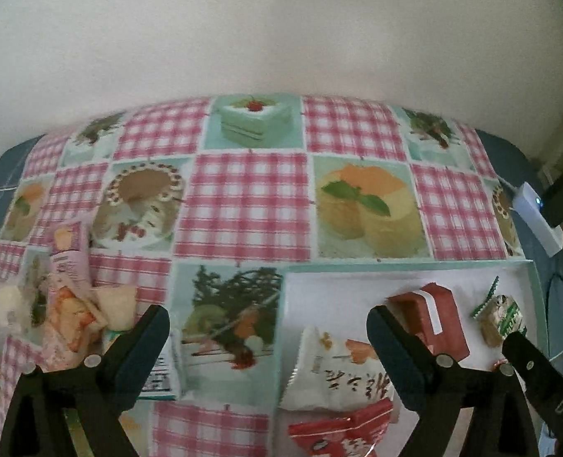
the tablecloth at (243, 202) range from camera: 9.3 in
the tablecloth at (243, 202) / point (334, 45) distance: 9.2 in
point (257, 73) z distance from camera: 11.7 in
point (380, 159) depth (from camera): 10.3 in
point (334, 45) depth estimate: 10.1 in
viewer distance to point (330, 113): 11.3 in
